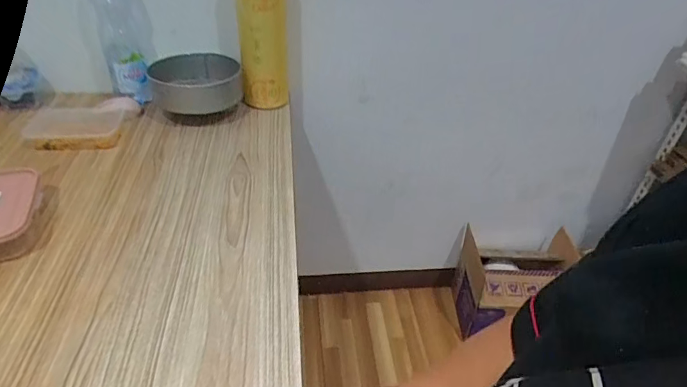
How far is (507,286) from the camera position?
60.06 inches

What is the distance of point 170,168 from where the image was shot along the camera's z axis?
874mm

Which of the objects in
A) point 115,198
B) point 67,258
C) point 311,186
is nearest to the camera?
point 67,258

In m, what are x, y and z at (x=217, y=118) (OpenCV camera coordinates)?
(-0.281, -0.168, 1.017)

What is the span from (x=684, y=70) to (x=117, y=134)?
1585mm

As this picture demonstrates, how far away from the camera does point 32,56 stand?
1.029 m

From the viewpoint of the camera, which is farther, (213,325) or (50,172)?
(50,172)

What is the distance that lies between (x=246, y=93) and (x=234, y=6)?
0.197 metres

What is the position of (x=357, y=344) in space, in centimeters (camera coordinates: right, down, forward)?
(4.5, 49.0, 148.2)

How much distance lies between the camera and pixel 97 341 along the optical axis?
0.570 meters

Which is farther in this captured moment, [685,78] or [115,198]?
[685,78]

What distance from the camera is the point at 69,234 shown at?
0.715 m

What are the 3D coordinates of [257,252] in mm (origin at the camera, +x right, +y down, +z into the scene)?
(-133, 91, 706)

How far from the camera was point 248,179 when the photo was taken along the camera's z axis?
33.83 inches

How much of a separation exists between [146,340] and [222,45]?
681 mm

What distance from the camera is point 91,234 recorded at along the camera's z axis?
2.357 feet

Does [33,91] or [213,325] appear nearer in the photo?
[213,325]

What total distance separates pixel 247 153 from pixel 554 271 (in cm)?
119.4

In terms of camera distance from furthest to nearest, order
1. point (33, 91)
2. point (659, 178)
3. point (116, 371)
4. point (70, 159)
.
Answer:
point (659, 178) → point (33, 91) → point (70, 159) → point (116, 371)

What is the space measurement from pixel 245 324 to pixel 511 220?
1.297 metres

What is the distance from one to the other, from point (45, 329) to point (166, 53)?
26.99 inches

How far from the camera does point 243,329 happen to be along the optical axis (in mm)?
596

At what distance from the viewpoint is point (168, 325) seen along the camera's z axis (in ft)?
1.941
